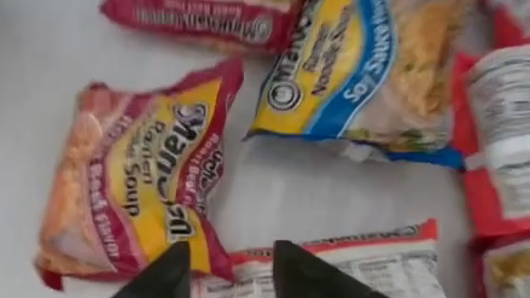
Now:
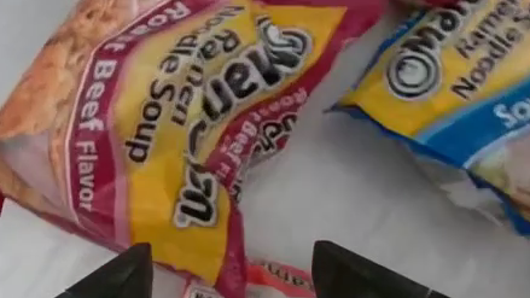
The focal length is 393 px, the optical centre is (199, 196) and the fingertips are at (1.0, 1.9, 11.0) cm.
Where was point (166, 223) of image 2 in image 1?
[164, 243]
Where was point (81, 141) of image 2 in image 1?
[97, 217]
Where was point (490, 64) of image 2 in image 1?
[329, 70]
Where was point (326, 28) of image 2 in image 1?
[213, 94]
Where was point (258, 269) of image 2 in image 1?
[240, 254]
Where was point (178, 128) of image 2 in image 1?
[149, 186]
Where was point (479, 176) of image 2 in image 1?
[351, 138]
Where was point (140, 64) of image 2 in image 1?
[115, 160]
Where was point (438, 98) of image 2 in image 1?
[306, 102]
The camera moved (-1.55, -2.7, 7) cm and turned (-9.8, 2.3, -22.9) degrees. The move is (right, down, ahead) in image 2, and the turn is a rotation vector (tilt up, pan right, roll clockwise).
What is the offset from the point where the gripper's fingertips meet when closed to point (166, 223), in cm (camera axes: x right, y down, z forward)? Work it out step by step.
Match in image 1: (164, 243)
Lens distortion: small
Without the rotation = (164, 243) rotated by (9.8, -2.3, 22.9) degrees = (146, 157)
Shift in y = 157 - 223 = -66 px
Pixels from centre = 157 - 196 = -39 px
Depth = (focal length * move down - pixels from centre * move ahead) / shift = (393 * (-2.7) - (-39) * 7) / (-66) = (-1061.1 - (-273)) / (-66) = -788.1 / (-66) = 11.9 cm
Right of the camera = (x - centre x) * depth / focal length = (166 - 199) * 11.9 / 393 = -1.0 cm
Down from the camera = (y - centre y) * depth / focal length = (223 - 196) * 11.9 / 393 = 0.8 cm
From the fingertips = (right, down, depth) - fingertips = (-1.0, 0.8, 11.9) - (1.0, 1.9, 11.0) = (-2.0, -1.1, 0.9) cm
Between the fingers? maybe
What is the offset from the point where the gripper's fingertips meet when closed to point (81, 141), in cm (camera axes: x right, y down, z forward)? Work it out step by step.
Match in image 1: (97, 217)
Lens distortion: small
Without the rotation = (97, 217) rotated by (9.8, -2.3, 22.9) degrees = (92, 105)
Shift in y = 105 - 141 = -36 px
Pixels from centre = 105 - 196 = -91 px
Depth = (focal length * move down - pixels from centre * move ahead) / shift = (393 * (-2.7) - (-91) * 7) / (-36) = (-1061.1 - (-637)) / (-36) = -424.1 / (-36) = 11.8 cm
Right of the camera = (x - centre x) * depth / focal length = (81 - 199) * 11.8 / 393 = -3.5 cm
Down from the camera = (y - centre y) * depth / focal length = (141 - 196) * 11.8 / 393 = -1.7 cm
From the fingertips = (right, down, depth) - fingertips = (-3.5, -1.7, 11.8) - (1.0, 1.9, 11.0) = (-4.5, -3.6, 0.8) cm
Between the fingers? no
